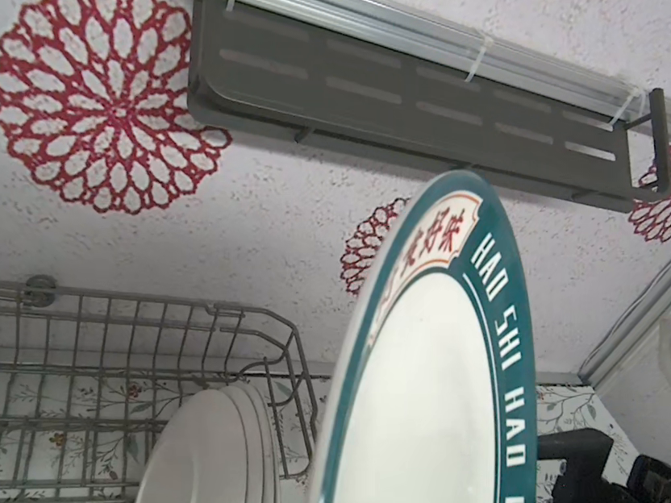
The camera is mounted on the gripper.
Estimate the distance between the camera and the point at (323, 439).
From where the picture was taken, the point at (323, 439) is about 9.2 centimeters away.
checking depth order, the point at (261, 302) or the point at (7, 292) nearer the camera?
Out of the point at (261, 302) and the point at (7, 292), closest to the camera is the point at (7, 292).
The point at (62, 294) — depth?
The point at (62, 294) sits 57.4 centimeters from the camera.
